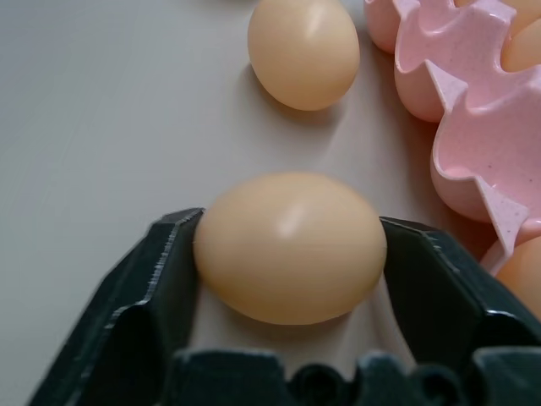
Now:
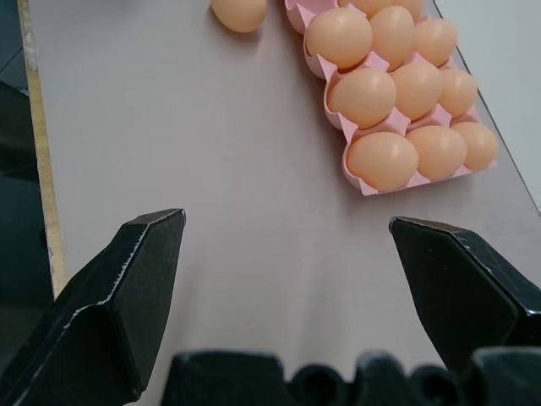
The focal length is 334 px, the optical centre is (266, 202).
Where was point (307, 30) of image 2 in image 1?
[449, 117]
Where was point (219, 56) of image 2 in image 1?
[248, 154]
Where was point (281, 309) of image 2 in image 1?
out of view
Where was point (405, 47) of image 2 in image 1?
out of view
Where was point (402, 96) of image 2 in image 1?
out of view
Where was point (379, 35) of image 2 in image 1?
out of view
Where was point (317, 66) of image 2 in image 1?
[469, 201]
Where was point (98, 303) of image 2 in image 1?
on the gripper
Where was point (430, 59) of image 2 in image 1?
out of view
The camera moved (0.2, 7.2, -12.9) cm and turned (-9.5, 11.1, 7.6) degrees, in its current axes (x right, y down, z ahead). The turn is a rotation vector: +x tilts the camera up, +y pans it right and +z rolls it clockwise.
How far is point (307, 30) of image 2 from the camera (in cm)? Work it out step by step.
Same point in image 1: (449, 117)
Lens distortion: small
Corrected for the turn = (449, 117) rotated by (9.5, -11.1, -7.6) degrees = (365, 45)
Disparity in x = 365 - 307 = 58 px
Pixels from centre = 365 - 266 = 99 px
Depth = (focal length · move right - pixels from centre · move ahead) / disparity = (334 · 0.2 - 99 · (-12.9)) / 58 = (66.8 - (-1277.1)) / 58 = 1343.9 / 58 = 23.2 cm
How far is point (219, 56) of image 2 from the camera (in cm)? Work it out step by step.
Same point in image 1: (248, 154)
Lens distortion: small
Corrected for the turn = (248, 154) rotated by (9.5, -11.1, -7.6) degrees = (169, 101)
Disparity in x = 169 - 219 = -50 px
Pixels from centre = 169 - 266 = -97 px
Depth = (focal length · move right - pixels from centre · move ahead) / disparity = (334 · 0.2 - (-97) · (-12.9)) / (-50) = (66.8 - 1251.3) / (-50) = -1184.5 / (-50) = 23.7 cm
